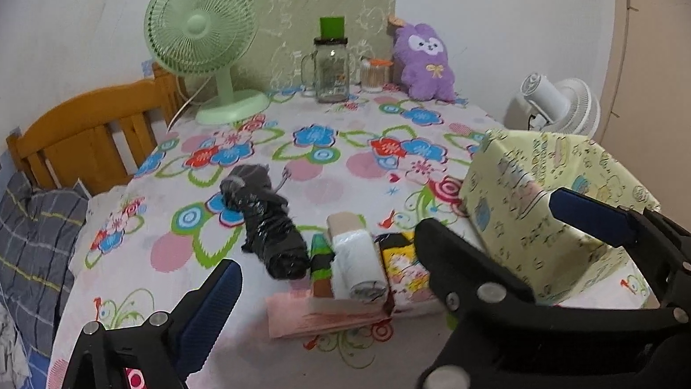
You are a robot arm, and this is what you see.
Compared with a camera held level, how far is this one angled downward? about 39 deg
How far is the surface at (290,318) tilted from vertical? about 83 deg
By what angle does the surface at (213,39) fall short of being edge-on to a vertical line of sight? about 16 deg
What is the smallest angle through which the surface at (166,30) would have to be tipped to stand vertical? about 2 deg
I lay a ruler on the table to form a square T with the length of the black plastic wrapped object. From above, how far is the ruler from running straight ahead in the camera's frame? about 58 deg
